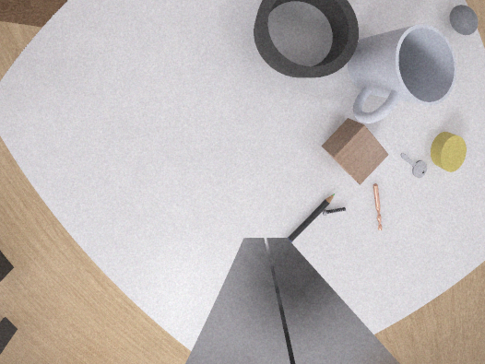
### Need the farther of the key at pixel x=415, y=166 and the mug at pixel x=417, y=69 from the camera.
The key.

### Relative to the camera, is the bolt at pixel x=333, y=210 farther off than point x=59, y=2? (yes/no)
No.

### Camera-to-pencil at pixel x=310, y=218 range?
Around 33.1 cm.

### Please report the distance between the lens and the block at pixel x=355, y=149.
Around 26.2 cm.

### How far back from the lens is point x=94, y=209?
Around 33.3 cm.

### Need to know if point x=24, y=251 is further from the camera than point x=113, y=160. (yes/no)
Yes.

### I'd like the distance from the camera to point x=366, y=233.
Around 35.0 cm.

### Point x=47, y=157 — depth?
Around 30.6 cm.

